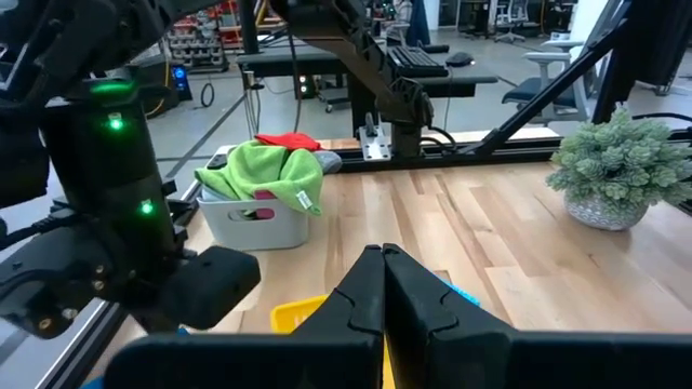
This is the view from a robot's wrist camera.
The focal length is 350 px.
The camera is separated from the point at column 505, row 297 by 37.2cm.
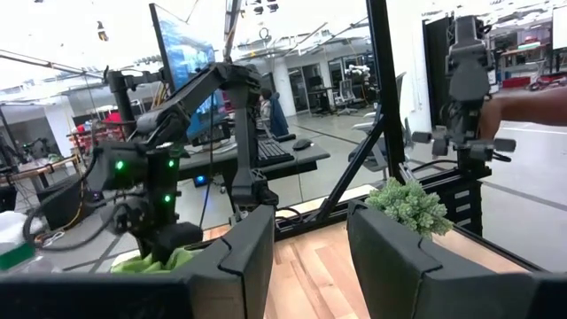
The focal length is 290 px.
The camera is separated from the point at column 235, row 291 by 5.4cm.
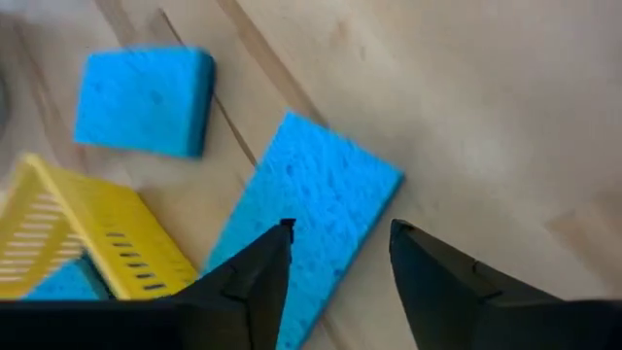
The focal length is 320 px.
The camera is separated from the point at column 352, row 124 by 14.9cm.
